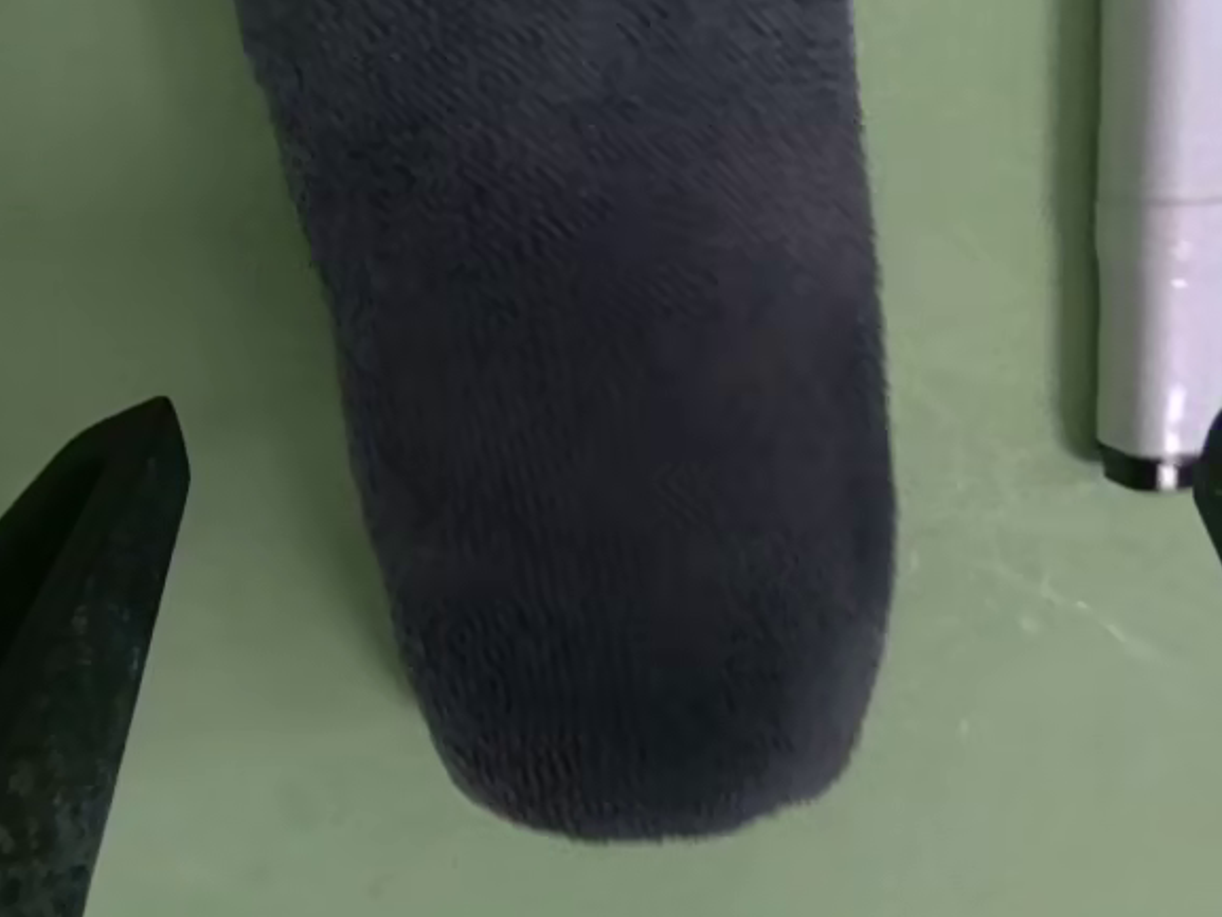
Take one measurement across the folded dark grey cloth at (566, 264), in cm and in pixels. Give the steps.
Real size ≈ 5.3 cm
Edges: (325, 291), (872, 232)
Size in the image = √((872 - 325)² + (291 - 232)²) = 550 px
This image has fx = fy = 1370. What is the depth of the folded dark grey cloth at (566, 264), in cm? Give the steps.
Depth = focal length · real size / size in the image = 1370 · 5.3 / 550 = 13.2 cm
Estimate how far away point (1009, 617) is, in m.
0.189
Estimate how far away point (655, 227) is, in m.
0.123
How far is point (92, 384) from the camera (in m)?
0.161
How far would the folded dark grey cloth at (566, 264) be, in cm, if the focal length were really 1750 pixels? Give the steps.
Depth = focal length · real size / size in the image = 1750 · 5.3 / 550 = 16.9 cm
